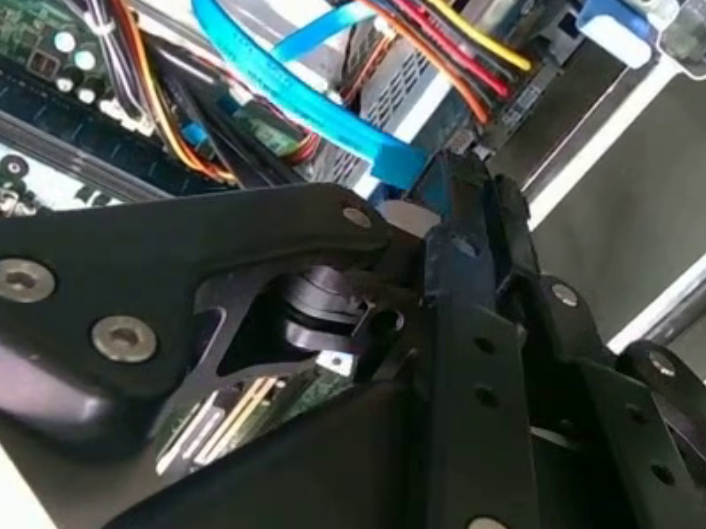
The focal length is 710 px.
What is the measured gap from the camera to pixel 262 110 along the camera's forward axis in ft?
0.86

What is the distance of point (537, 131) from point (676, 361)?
0.227 feet

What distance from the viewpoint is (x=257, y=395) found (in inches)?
15.61

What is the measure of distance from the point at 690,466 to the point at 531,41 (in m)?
0.10

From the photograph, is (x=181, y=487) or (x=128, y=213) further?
(x=128, y=213)

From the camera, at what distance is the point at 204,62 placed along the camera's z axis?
254 mm

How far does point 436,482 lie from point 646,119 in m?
0.23

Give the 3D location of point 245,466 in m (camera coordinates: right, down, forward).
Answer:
(-0.010, 0.020, 0.070)

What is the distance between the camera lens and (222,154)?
25.8 centimetres

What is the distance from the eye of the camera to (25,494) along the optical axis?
0.220 ft

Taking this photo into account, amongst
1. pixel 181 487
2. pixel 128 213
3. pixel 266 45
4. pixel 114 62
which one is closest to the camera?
pixel 181 487

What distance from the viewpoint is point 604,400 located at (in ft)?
0.30

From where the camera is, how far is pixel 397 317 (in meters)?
0.11

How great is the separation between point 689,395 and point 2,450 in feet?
0.31

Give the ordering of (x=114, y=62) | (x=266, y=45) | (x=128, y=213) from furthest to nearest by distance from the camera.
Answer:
(x=266, y=45) → (x=114, y=62) → (x=128, y=213)

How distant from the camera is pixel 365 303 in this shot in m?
0.11

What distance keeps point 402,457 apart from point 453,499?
0.01 metres

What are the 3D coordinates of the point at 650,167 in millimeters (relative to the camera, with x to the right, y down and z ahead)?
(104, -34, 237)

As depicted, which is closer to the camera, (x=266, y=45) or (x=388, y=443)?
(x=388, y=443)

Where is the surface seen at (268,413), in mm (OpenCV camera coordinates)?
(-48, 85, 412)

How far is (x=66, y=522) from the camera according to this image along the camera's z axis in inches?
2.58
